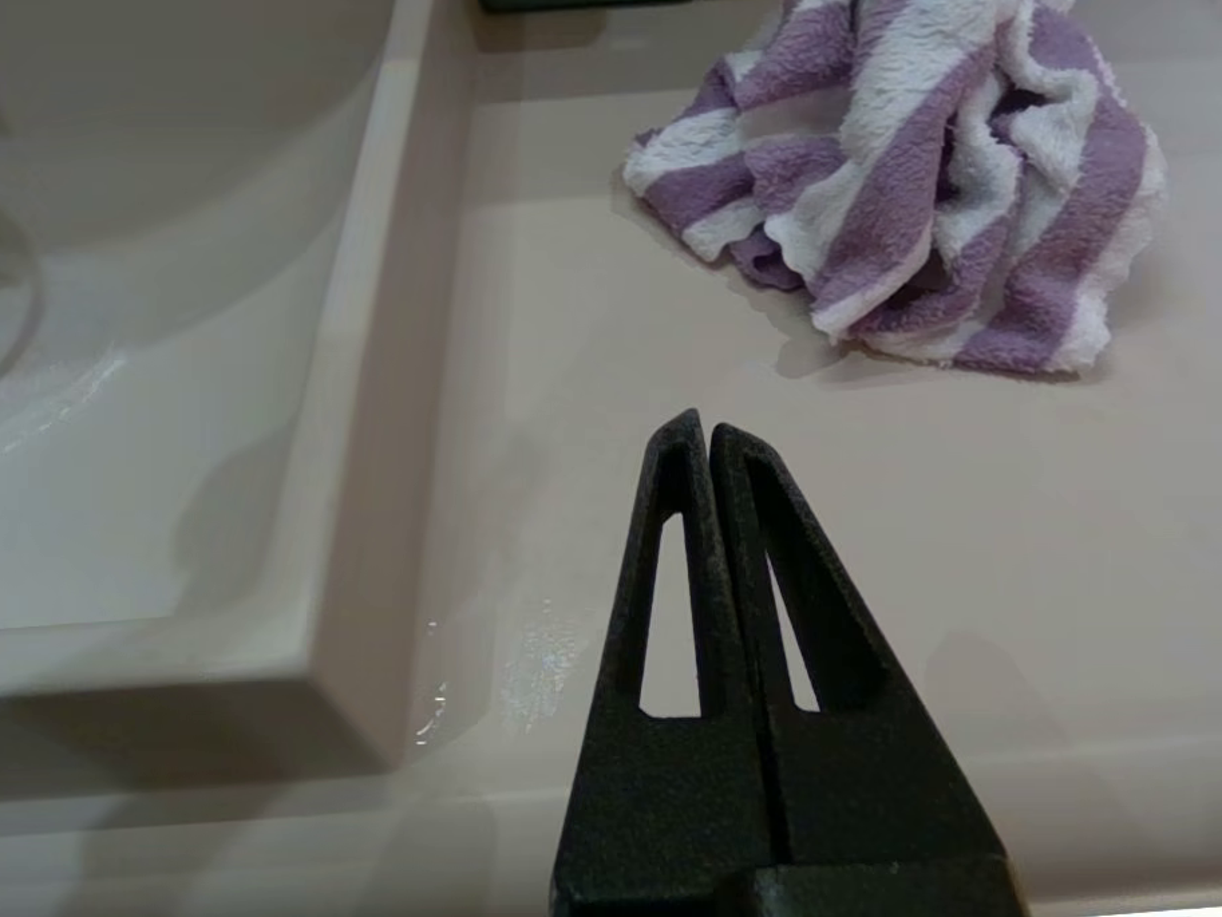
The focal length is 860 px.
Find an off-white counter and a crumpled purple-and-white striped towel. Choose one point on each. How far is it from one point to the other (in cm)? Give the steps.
Off-white counter: pixel (1198, 505), depth ~ 23.7 cm
Crumpled purple-and-white striped towel: pixel (930, 172), depth ~ 23.8 cm
Gap in the image plane ~ 11.9 cm
Depth gap = 23.8 - 23.7 = 0.1 cm
Straight-line distance = sqrt(gap in the image plane**2 + depth gap**2) = sqrt(11.9**2 + 0.1**2) = 11.9 cm
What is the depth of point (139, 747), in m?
0.200
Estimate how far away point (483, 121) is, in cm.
36.6
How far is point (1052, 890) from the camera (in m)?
0.188
